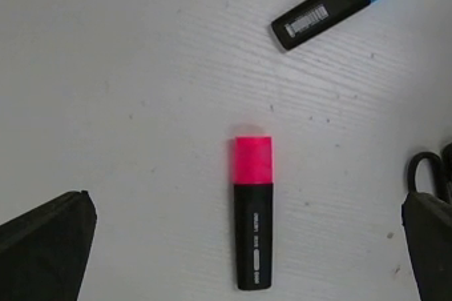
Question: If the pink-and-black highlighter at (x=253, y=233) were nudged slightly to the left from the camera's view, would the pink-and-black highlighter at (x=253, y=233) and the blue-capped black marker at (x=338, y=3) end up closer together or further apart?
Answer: further apart

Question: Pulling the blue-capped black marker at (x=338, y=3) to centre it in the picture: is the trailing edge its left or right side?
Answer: right

